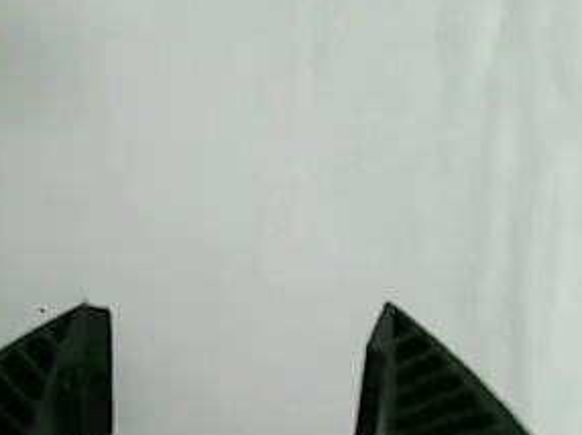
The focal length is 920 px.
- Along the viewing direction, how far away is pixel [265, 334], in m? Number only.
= 0.219
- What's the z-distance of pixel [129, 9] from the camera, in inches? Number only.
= 8.0
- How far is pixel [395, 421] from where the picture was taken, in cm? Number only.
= 10.8
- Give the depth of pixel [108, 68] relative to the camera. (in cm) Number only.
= 20.6
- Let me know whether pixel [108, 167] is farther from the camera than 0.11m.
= yes
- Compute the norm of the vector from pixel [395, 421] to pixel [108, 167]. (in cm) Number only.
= 12.3
